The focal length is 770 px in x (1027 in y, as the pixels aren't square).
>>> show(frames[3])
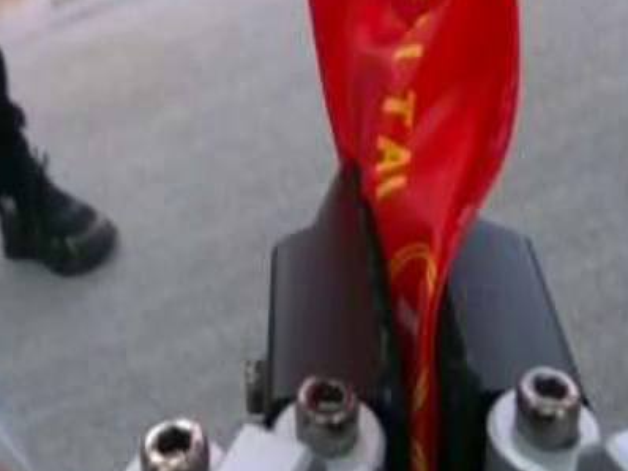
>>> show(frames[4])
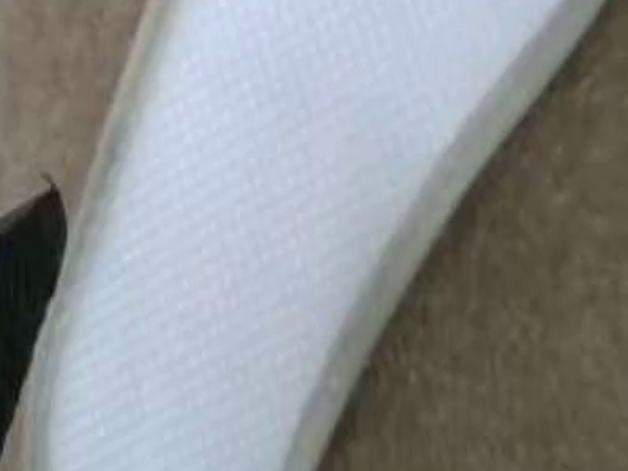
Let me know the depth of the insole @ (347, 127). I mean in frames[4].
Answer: 165 millimetres
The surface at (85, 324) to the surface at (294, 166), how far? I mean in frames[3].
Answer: 388 millimetres
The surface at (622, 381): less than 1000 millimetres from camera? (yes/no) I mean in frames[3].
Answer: Yes
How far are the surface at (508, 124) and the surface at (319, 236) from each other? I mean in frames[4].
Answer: 47 millimetres
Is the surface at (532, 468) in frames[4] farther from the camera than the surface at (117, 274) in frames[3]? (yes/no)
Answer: No
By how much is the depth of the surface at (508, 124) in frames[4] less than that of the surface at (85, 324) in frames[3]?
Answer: 945 millimetres
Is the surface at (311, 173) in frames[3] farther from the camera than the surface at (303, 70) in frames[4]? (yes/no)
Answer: Yes
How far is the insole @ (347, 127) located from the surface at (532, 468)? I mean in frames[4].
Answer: 69 millimetres
